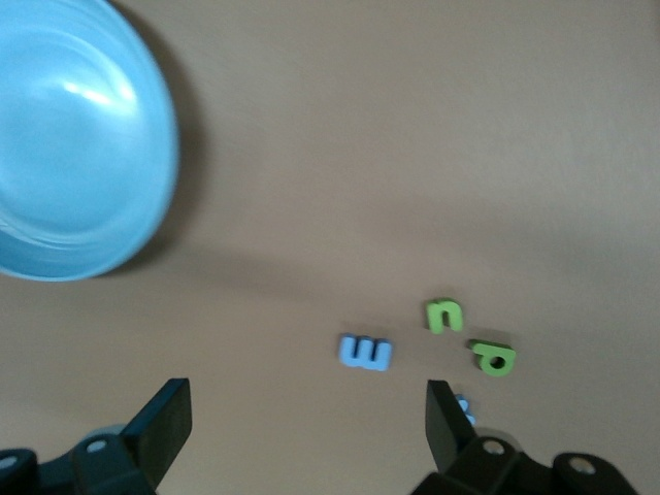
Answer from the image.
**I need to point straight at the blue plate at (90, 143). How much left/right, how much up/down?**
left: 0.159 metres, up: 0.127 metres

**Would the hand remain short of the blue plate at (90, 143) following a 0.22 metres forward move along its axis? Yes or no?**
no

